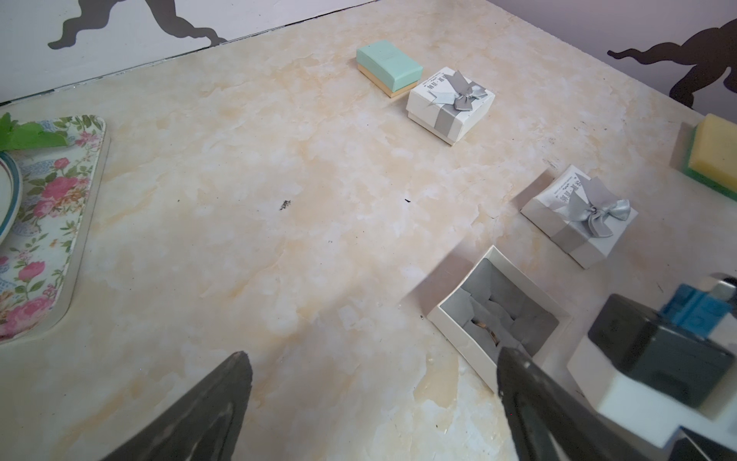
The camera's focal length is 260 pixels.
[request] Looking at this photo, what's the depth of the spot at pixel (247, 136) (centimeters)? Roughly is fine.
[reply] 29 centimeters
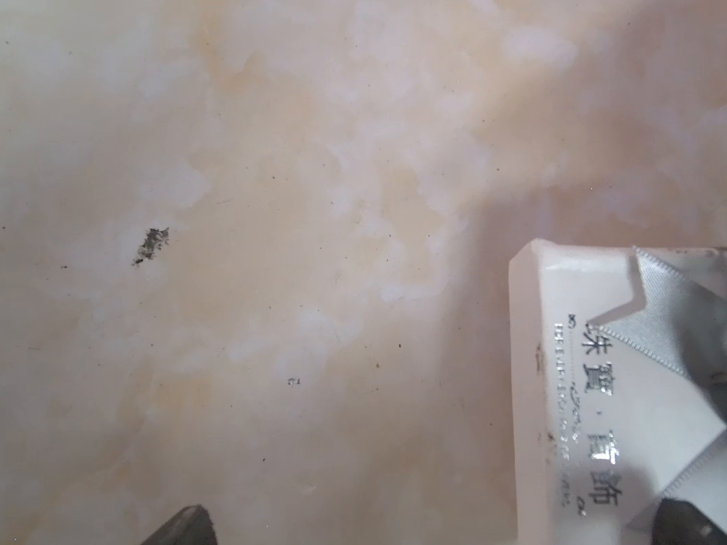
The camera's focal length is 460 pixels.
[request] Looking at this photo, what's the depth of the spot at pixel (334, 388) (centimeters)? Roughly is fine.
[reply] 14 centimeters
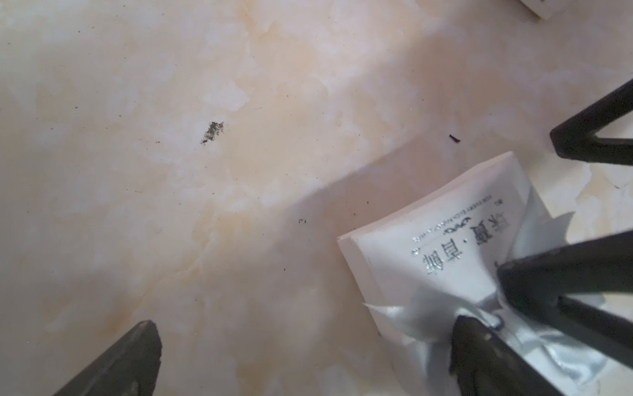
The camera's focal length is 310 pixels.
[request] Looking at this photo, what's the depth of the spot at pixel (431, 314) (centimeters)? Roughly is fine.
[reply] 10 centimeters
